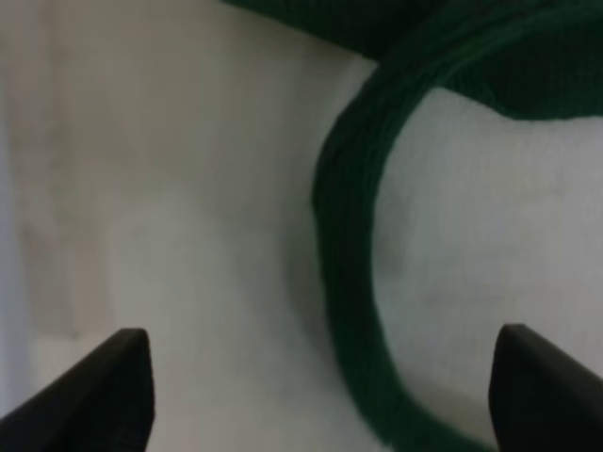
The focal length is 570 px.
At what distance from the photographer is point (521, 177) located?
0.154 metres

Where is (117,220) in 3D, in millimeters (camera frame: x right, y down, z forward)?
(-51, -2, 153)

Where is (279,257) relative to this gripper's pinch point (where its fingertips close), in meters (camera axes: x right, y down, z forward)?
(-0.011, -0.022, 0.035)

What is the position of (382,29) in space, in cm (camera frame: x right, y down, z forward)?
(1.7, -4.8, 13.8)

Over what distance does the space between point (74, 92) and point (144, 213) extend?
1.34 inches

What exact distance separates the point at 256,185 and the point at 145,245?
1.34 inches

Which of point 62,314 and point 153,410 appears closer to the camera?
point 153,410

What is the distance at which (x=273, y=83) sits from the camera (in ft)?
0.474

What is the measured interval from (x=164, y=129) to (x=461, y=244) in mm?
85

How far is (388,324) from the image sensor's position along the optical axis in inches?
6.52

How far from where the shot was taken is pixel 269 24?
14.0 centimetres

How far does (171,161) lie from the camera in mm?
149

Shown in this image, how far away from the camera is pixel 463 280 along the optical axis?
0.533 ft

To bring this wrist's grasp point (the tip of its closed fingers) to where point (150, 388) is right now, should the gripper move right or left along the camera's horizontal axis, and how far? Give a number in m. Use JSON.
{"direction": "left", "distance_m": 0.037}

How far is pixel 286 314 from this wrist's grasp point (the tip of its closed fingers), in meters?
0.042

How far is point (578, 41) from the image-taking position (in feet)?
0.438

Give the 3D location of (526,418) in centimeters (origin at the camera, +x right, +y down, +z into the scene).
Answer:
(4.0, 3.5, 10.9)

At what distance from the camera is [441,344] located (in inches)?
6.62

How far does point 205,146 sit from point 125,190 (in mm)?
24

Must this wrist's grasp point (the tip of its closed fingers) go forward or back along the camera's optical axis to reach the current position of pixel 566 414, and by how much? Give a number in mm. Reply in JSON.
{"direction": "back", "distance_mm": 30}

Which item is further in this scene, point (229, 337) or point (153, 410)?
point (229, 337)

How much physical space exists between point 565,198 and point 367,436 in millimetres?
91

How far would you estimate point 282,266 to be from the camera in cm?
15.9

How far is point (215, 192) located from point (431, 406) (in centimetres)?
9.1
